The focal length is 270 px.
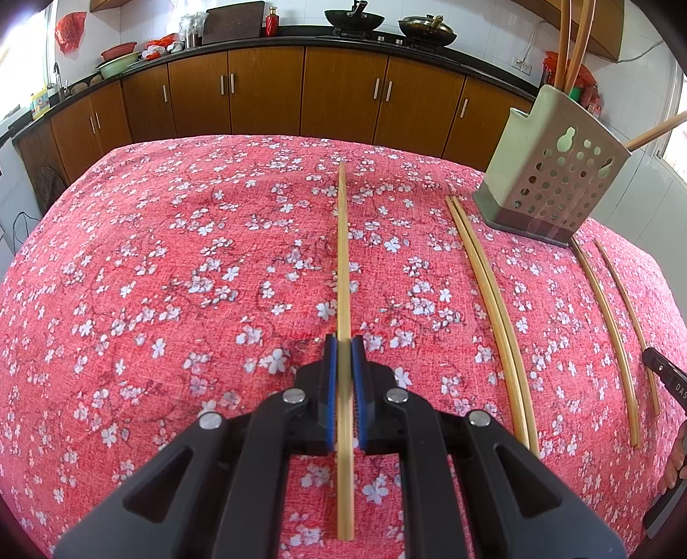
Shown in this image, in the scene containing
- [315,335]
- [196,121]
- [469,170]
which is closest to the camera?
[315,335]

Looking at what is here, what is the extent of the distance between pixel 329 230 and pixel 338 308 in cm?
6.5

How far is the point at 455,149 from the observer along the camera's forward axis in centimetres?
121.7

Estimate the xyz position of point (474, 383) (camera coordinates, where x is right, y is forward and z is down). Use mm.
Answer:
(69, 122, 55)

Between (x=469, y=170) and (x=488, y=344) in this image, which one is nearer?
(x=488, y=344)

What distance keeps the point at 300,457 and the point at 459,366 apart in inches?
3.60

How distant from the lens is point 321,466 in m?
0.092

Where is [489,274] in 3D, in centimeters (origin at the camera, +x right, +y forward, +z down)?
(10.3, 16.9, -0.4)

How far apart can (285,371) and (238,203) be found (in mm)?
135

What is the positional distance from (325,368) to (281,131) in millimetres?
1396

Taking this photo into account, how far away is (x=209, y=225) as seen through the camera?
0.558ft

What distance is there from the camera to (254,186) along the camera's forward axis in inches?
7.89

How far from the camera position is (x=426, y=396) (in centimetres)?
11.7

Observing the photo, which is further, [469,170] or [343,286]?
[469,170]

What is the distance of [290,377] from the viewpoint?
4.53 inches

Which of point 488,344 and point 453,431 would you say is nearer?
point 453,431

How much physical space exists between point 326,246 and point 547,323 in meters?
0.170

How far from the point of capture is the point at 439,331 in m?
0.140

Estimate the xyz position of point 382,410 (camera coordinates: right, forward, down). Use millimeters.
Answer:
(12, 75, 41)

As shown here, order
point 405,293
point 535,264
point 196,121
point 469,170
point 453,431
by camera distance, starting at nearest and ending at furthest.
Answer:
point 453,431 < point 405,293 < point 535,264 < point 469,170 < point 196,121

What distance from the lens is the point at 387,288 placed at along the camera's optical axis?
155 mm

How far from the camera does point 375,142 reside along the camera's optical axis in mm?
1239

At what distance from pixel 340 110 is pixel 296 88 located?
247mm
